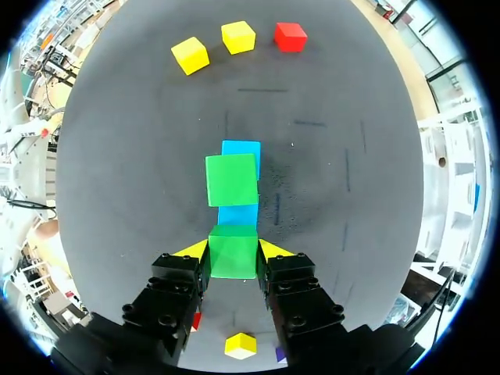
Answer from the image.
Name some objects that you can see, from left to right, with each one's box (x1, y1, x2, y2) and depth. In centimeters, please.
- yellow cube: [171, 37, 209, 75], 12.8 cm
- blue cube: [218, 204, 259, 228], 12.4 cm
- blue cube: [222, 140, 261, 180], 12.4 cm
- yellow cube: [259, 239, 295, 262], 8.6 cm

